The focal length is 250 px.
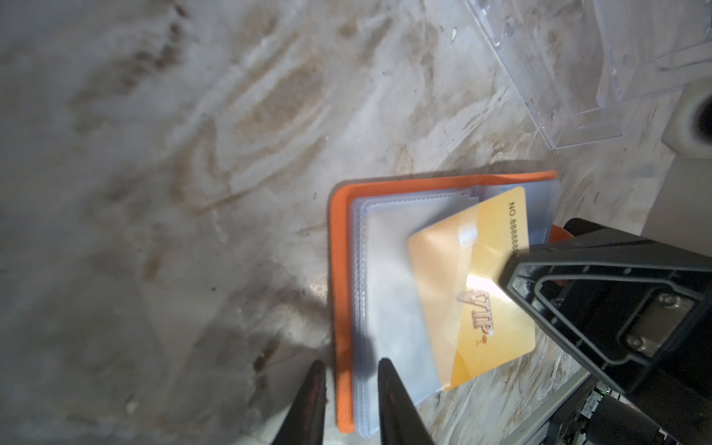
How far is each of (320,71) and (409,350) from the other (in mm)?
102

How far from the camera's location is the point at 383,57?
0.273ft

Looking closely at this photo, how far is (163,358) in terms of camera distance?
69 millimetres

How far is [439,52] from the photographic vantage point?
0.095 m

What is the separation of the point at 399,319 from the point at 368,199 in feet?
0.155

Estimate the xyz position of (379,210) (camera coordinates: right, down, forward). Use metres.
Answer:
(0.010, -0.008, 0.087)

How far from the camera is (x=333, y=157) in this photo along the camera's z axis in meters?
0.082

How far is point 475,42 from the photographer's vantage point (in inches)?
4.07

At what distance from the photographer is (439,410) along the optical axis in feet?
0.499

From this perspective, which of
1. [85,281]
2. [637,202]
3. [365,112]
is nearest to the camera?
[85,281]

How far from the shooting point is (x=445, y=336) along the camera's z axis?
11.4 centimetres

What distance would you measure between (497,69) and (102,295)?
6.32 inches

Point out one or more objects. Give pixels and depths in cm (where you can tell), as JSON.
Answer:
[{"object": "gold credit card", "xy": [462, 292], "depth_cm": 11.3}, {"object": "clear acrylic tiered stand", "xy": [577, 78]}]

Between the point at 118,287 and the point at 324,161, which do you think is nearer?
the point at 118,287

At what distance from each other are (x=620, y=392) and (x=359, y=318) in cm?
13.0

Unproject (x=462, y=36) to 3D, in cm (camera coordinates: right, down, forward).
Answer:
(4.4, -7.4, 9.9)

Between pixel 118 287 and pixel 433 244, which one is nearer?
pixel 118 287

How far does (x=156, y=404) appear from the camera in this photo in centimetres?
7.0
